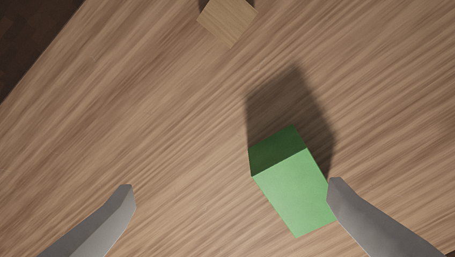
Prompt: From the wrist camera's point of view, how high or low is the block at column 227, row 19 relative to the gripper's aim?
A. 9 cm down
B. 9 cm up
Response: B.

Prompt: Which way should I jog the tool to line it up with the box at column 291, row 181, left or right?
A. left
B. right
Response: B.

Prompt: Sideways distance, fingertips to the spot at column 353, row 113?
A. 15 cm right
B. 15 cm left
Response: A.

